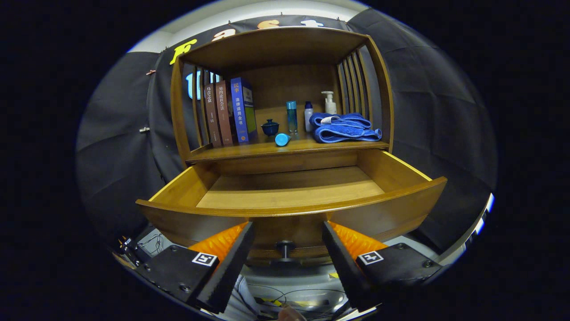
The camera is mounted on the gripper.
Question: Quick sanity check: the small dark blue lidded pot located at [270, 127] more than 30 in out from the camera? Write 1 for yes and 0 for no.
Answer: 0

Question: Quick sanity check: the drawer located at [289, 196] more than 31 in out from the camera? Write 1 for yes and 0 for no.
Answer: 0

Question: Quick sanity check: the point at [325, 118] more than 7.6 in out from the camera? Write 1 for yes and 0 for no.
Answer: 1

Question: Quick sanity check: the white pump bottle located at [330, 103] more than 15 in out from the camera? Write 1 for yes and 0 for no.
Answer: 1

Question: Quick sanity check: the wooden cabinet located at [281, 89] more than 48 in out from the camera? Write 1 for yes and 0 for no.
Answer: 0

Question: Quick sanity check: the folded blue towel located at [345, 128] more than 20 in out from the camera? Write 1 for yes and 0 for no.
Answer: 0

